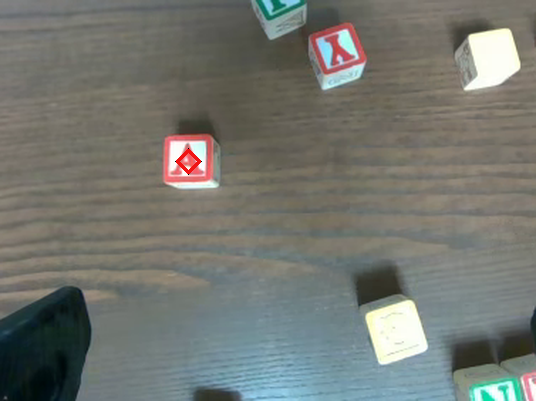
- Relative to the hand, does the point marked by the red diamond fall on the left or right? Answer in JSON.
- {"answer": "left"}
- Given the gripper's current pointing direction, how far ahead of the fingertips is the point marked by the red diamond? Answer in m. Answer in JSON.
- {"answer_m": 0.184}
